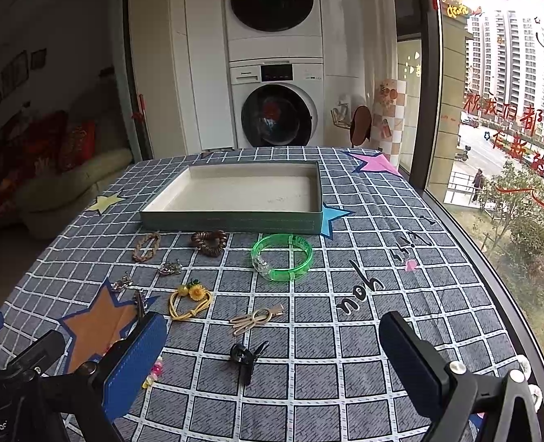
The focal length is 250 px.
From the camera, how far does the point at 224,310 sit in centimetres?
24.8

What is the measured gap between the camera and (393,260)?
294 millimetres

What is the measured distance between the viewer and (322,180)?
0.50 m

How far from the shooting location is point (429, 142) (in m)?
1.10

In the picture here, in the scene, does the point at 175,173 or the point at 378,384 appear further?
the point at 175,173

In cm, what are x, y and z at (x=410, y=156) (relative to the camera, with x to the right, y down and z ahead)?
(83.1, -40.6, 133.1)

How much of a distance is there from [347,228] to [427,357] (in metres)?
0.30

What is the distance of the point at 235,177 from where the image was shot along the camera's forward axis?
0.54 metres

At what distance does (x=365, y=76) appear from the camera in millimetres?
1366

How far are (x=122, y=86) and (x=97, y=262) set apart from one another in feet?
4.42

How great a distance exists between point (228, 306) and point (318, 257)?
0.414 ft

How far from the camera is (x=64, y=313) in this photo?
0.23 m

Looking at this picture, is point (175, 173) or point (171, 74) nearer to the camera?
point (175, 173)

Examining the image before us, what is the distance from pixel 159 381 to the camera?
17.7cm

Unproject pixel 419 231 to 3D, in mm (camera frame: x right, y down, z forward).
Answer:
(227, 12, 342)

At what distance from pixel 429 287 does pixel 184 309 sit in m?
0.28

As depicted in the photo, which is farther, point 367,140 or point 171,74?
point 367,140

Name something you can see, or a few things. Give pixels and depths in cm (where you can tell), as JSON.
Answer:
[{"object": "yellow flower hair tie", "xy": [190, 299]}, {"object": "green bangle", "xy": [281, 256]}, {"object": "beige bow clip", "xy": [256, 318], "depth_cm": 23.4}, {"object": "empty green tray", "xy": [233, 221], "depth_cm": 35.4}]
